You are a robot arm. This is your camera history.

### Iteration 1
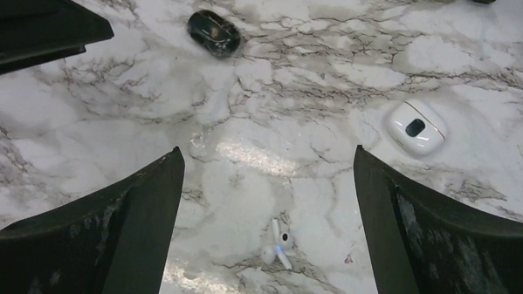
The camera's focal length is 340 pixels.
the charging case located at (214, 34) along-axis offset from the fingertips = 22.8 centimetres.
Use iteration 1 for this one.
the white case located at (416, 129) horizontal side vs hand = Right.

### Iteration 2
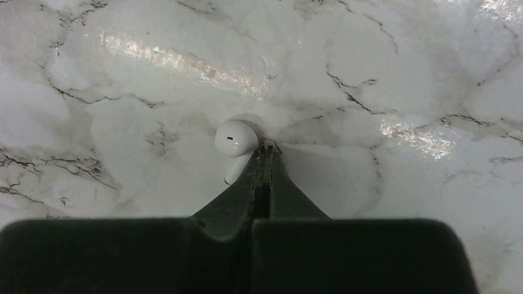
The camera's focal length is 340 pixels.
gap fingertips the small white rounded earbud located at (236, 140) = 1.6 centimetres.
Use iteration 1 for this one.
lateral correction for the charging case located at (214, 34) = Left.

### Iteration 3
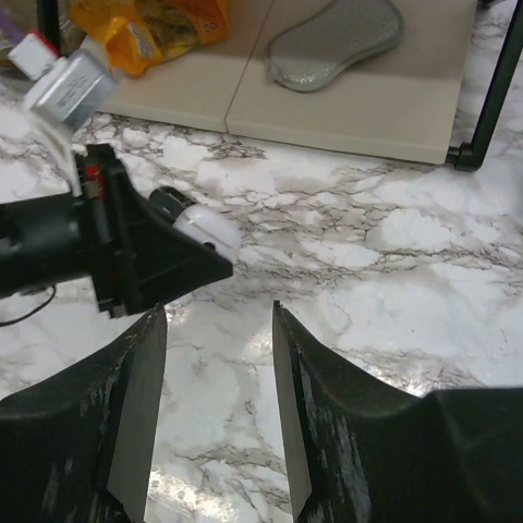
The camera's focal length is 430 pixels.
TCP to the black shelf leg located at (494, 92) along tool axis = 28.1 centimetres.
